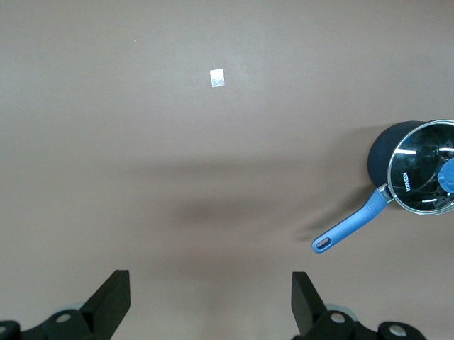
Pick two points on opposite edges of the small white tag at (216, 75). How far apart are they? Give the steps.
True span ≈ 3.2 cm
Edge pixels: (216, 69), (218, 87)
Span in pixels = √((218 − 216)² + (87 − 69)²) = 18 px
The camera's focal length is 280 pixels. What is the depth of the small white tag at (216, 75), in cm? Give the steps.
Distance from the camera = focal length × true span ÷ span in pixels = 280 × 3.2 ÷ 18 = 49.8 cm
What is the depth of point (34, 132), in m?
0.528
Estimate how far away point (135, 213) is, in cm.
57.2
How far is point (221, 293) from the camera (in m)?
0.623
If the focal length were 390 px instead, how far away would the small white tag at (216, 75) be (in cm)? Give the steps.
Distance from the camera = focal length × true span ÷ span in pixels = 390 × 3.2 ÷ 18 = 69.3 cm
